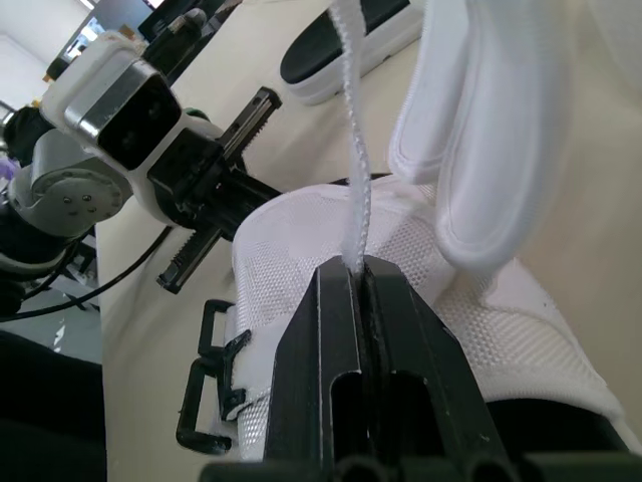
Given the spot at <606, 32> and the spot at <101, 299>, return the one farther from the camera.

the spot at <101, 299>

Of the spot at <150, 310> and the spot at <535, 327>, which lies nearer to the camera?

the spot at <535, 327>

What distance separates the spot at <602, 68> from the camera?

161 mm

